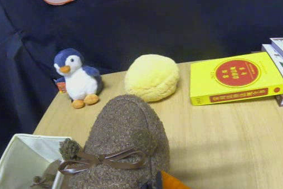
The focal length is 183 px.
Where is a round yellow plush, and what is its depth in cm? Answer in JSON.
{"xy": [151, 77], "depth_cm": 49.5}
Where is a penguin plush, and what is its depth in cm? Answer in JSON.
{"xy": [77, 78], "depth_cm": 59.5}
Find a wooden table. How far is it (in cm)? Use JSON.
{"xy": [264, 159], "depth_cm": 32.4}
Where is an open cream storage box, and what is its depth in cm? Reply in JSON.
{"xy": [14, 170], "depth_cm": 30.2}
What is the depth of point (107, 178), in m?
0.116
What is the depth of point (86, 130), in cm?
54.0
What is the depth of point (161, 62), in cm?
51.1
